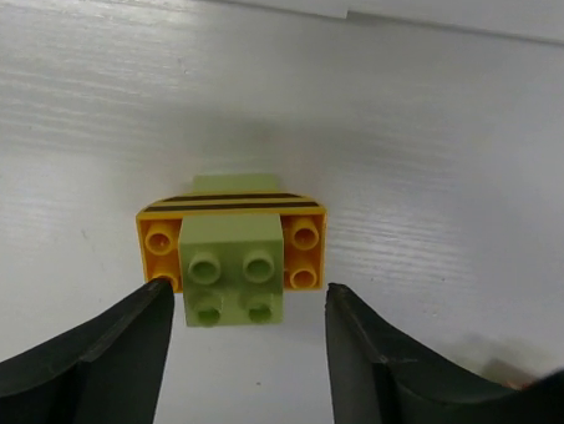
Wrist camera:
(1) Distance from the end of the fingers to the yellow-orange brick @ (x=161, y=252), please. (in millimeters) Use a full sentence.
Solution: Measured from the fingertips, the yellow-orange brick @ (x=161, y=252) is 32 mm away.
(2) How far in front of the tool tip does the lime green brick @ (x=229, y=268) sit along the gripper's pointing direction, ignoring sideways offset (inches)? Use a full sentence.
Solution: The along-axis distance from the fingertips to the lime green brick @ (x=229, y=268) works out to 0.2 in.
